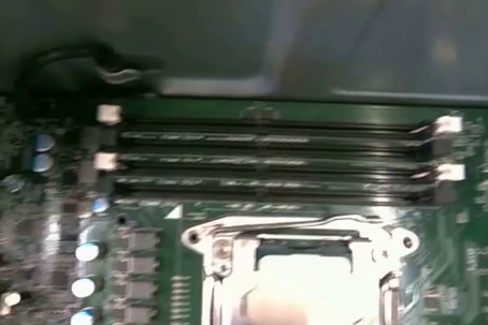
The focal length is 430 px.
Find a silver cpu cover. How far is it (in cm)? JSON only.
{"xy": [313, 283], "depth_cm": 17.8}
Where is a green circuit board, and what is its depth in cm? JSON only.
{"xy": [485, 286], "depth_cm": 18.6}
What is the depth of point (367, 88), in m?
0.18
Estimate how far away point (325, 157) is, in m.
0.19
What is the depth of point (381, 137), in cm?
19.2
